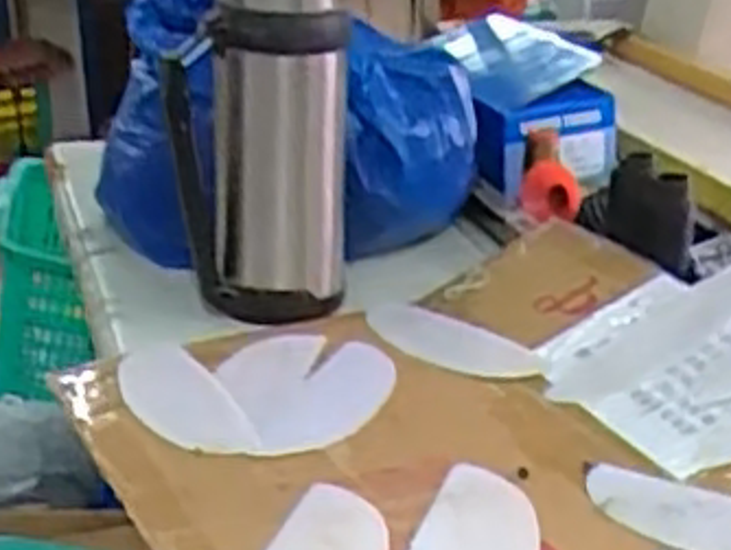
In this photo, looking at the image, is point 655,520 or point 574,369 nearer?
point 655,520

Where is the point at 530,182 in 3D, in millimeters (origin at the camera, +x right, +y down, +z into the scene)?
(169, -93, 1271)

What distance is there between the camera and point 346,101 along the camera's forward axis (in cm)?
105.6

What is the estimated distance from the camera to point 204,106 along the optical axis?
1.096 m

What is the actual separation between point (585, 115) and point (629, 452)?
54.5cm

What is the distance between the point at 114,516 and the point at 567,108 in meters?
0.708

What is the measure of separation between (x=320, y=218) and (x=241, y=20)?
0.196 metres

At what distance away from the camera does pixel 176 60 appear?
1.065 m

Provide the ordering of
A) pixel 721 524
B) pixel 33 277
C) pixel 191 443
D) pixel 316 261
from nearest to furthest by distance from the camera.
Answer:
pixel 721 524 < pixel 191 443 < pixel 316 261 < pixel 33 277

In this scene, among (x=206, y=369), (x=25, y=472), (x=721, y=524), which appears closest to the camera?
(x=721, y=524)

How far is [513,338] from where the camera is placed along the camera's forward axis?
0.996 metres

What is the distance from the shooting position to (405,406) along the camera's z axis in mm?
919

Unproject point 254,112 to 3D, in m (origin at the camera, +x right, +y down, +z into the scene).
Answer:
(-0.089, -0.131, 1.037)

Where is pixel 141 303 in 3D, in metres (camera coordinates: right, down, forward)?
(-0.201, 0.027, 1.131)

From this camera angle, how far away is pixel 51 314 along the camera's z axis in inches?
71.93

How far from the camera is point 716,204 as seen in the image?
1.128 m

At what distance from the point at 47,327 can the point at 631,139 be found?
0.938 m

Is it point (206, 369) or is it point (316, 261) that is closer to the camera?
point (206, 369)

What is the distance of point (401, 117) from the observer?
1.123 m

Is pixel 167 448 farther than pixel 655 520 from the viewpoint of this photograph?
Yes

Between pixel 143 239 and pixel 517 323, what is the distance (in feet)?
1.450

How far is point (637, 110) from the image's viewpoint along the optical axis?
137.9 cm

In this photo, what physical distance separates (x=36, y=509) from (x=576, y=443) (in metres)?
0.882
